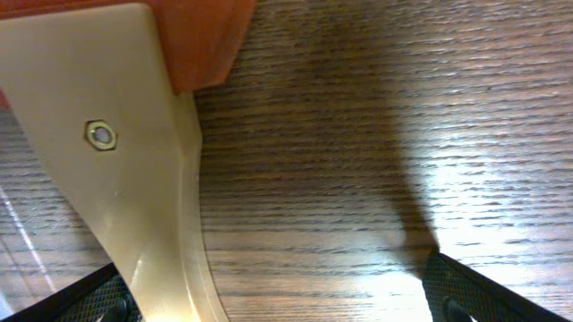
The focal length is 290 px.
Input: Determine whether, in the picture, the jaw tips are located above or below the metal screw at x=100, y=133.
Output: Below.
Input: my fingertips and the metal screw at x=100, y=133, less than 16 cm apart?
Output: Yes.
